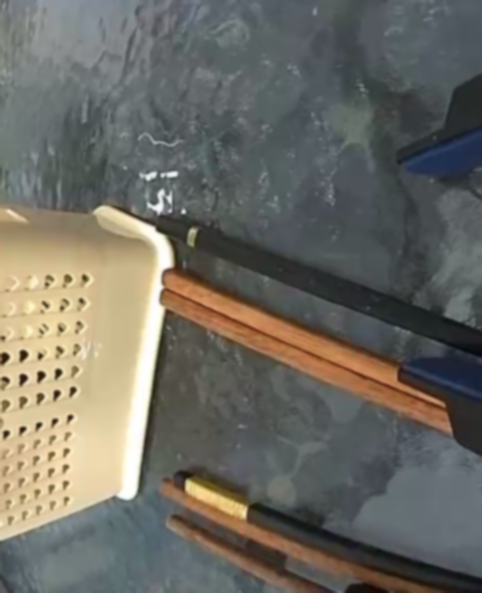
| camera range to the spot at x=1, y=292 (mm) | 143 |
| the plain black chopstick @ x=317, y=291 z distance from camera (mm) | 147 |
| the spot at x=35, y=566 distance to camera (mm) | 355 |
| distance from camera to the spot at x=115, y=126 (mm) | 221 |
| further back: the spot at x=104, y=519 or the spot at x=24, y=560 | spot at x=24, y=560 |
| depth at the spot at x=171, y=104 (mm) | 193 |
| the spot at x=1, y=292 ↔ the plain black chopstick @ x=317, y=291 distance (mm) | 98 |
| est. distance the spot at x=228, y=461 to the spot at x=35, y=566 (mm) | 297 |
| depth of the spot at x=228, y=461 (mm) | 183 |
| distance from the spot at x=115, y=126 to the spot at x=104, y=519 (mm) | 209 |
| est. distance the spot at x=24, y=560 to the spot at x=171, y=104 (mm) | 400 |
